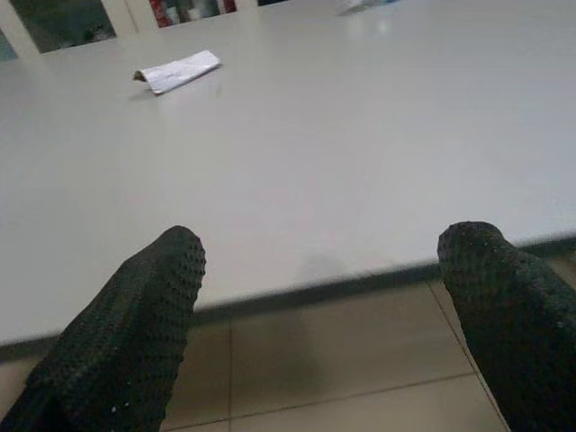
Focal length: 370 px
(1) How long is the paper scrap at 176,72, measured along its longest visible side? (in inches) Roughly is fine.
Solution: 4
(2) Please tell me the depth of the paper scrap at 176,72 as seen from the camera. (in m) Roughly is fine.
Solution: 0.43
